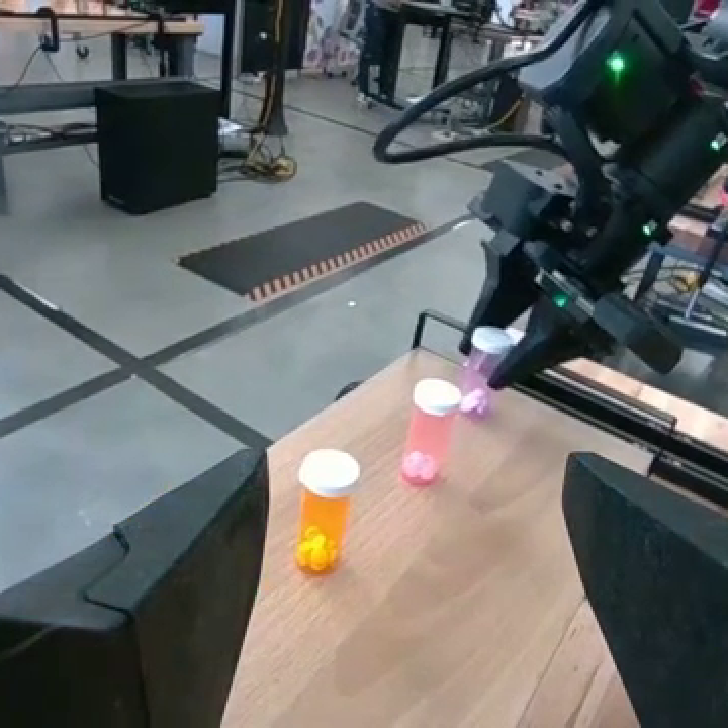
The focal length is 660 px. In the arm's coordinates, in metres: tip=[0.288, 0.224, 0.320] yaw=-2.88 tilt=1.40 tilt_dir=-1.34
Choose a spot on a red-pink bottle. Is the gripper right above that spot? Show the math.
Red-pink bottle: at (427, 429)
Spot straight below the gripper: below the image
Gap right in the image ≈ 0.044 m
Gap up in the image ≈ 0.229 m
Image right, in the arm's axes = (cos(yaw), sin(yaw)) = (cos(-2.88), sin(-2.88)) = (-0.966, -0.259)
Image up, in the arm's axes = (-sin(yaw), cos(yaw)) = (0.259, -0.966)
Move = gap right * image right + gap up * image up = 0.044 * (-0.966, -0.259) + 0.229 * (0.259, -0.966) = (0.017, -0.233) m
Target = tip + move = (0.288, 0.224) + (0.017, -0.233) = (0.305, -0.009) m
Distance to move = sqrt(0.017^2 + (-0.233)^2) = 0.234 m
Lined up (within 0.02 m)? 0.234 >= 0.02, so no
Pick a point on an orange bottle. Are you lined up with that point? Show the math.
Orange bottle: at (322, 508)
Spot straight below the gripper: below the image
Gap right in the image ≈ -0.014 m
Gap up in the image ≈ 0.151 m
Image right, in the arm's axes = (cos(yaw), sin(yaw)) = (cos(-2.88), sin(-2.88)) = (-0.966, -0.259)
Image up, in the arm's axes = (-sin(yaw), cos(yaw)) = (0.259, -0.966)
Move = gap right * image right + gap up * image up = -0.014 * (-0.966, -0.259) + 0.151 * (0.259, -0.966) = (0.053, -0.142) m
Target = tip + move = (0.288, 0.224) + (0.053, -0.142) = (0.341, 0.082) m
Distance to move = sqrt(0.053^2 + (-0.142)^2) = 0.152 m
Lined up (within 0.02 m)? 0.152 >= 0.02, so no
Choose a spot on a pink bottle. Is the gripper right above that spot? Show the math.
Pink bottle: at (482, 375)
Spot straight below the gripper: below the image
Gap right in the image ≈ 0.090 m
Gap up in the image ≈ 0.311 m
Image right, in the arm's axes = (cos(yaw), sin(yaw)) = (cos(-2.88), sin(-2.88)) = (-0.966, -0.259)
Image up, in the arm's axes = (-sin(yaw), cos(yaw)) = (0.259, -0.966)
Move = gap right * image right + gap up * image up = 0.090 * (-0.966, -0.259) + 0.311 * (0.259, -0.966) = (-0.006, -0.324) m
Target = tip + move = (0.288, 0.224) + (-0.006, -0.324) = (0.282, -0.100) m
Distance to move = sqrt((-0.006)^2 + (-0.324)^2) = 0.324 m
Lined up (within 0.02 m)? 0.324 >= 0.02, so no
